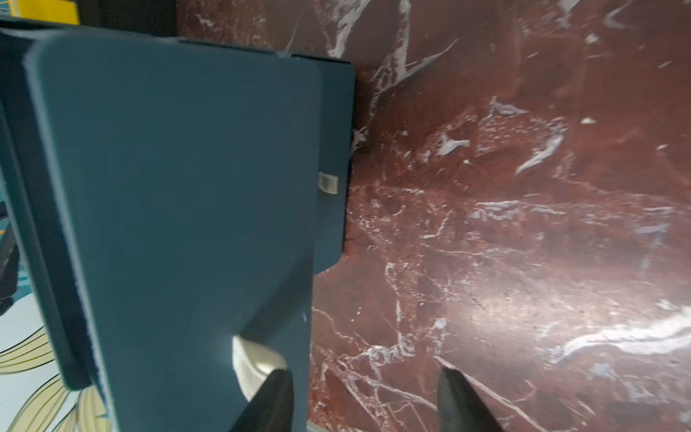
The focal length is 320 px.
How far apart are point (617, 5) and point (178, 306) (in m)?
0.228

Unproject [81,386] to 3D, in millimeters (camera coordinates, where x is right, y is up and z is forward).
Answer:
(-159, -95, 210)

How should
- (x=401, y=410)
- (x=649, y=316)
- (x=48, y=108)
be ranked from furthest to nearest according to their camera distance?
(x=401, y=410) > (x=649, y=316) > (x=48, y=108)

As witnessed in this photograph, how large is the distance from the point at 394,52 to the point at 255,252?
0.672 ft

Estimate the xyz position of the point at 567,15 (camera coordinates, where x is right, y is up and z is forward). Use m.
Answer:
(0.122, 0.102, 0.167)

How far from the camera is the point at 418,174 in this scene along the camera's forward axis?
260mm

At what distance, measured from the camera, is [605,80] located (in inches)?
6.38

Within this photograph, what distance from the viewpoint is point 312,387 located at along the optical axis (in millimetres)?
463

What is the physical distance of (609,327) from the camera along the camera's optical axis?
18.8 centimetres

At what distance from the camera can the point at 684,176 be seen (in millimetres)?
150

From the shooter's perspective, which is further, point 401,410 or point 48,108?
point 401,410

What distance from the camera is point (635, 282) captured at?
17.4 cm

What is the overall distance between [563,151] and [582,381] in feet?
0.456

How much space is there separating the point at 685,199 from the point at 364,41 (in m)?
0.232

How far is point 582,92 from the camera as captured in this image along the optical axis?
0.170 m

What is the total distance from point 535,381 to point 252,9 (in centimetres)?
43.5

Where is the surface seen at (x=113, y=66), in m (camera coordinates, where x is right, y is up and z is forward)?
(-0.046, 0.028, 0.066)

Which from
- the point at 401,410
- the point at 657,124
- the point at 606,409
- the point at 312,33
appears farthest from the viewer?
the point at 401,410

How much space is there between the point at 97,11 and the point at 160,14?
8.5 cm

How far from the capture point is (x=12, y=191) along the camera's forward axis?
0.161 m

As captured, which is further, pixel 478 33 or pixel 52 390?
pixel 52 390

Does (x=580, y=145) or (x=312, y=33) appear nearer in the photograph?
(x=580, y=145)

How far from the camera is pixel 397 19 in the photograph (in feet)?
0.792
